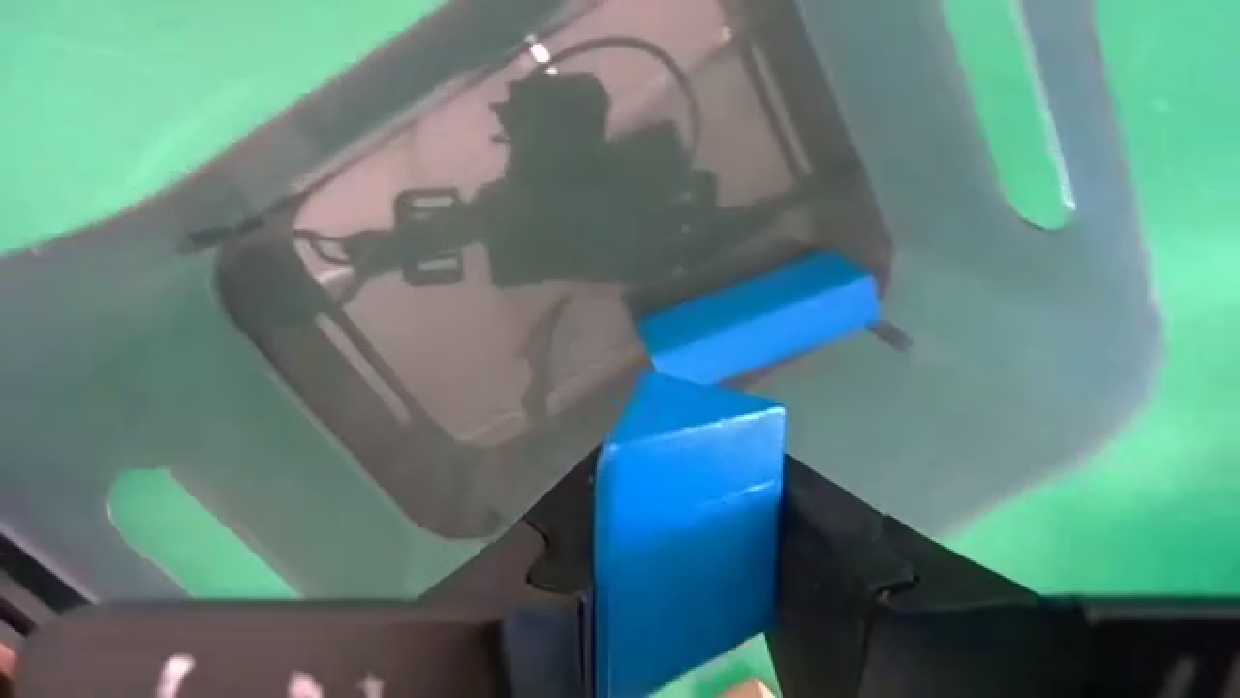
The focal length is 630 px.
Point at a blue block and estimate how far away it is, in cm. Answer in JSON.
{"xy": [743, 328], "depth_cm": 17.8}
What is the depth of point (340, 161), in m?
0.17
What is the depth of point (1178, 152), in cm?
20.2
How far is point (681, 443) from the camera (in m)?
0.07
